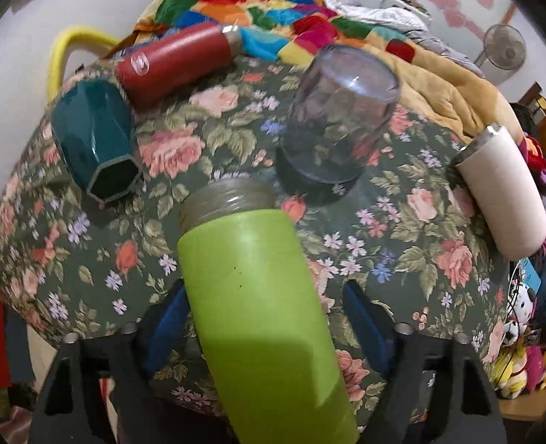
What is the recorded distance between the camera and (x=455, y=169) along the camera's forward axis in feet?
0.63

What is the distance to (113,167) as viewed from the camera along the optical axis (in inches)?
4.53

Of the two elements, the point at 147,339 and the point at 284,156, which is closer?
the point at 147,339

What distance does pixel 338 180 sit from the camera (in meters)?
0.16

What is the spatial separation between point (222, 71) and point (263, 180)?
0.15 m

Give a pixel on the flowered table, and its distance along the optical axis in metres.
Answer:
[394, 243], 0.158 metres

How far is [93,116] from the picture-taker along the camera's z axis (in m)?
0.10

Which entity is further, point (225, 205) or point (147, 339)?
point (225, 205)

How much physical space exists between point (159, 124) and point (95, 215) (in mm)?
99

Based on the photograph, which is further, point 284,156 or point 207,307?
point 284,156

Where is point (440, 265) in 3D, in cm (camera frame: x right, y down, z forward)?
(14.9, 3.8, 15.6)

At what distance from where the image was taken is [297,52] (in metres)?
0.34

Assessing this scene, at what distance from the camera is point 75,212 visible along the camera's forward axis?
141 millimetres

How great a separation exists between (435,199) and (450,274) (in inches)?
2.85

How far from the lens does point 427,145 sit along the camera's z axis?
0.20 m

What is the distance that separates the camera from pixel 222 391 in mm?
75

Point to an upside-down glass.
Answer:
(340, 115)

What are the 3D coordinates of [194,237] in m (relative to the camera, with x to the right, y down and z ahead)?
(-0.032, 0.006, 0.088)

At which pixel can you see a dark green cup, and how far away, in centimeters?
(95,137), 10.4 centimeters

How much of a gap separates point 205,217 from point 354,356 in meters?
0.13
